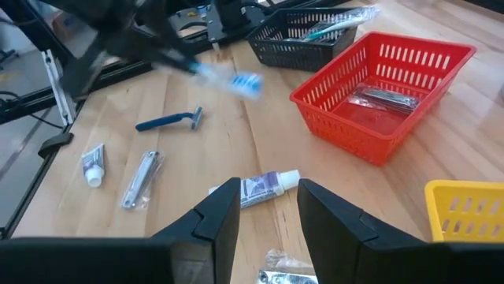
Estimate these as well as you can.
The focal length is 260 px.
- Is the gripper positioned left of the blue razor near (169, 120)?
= Nope.
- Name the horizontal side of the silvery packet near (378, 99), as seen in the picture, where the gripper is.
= left
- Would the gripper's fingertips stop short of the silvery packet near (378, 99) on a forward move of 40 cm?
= Nope.
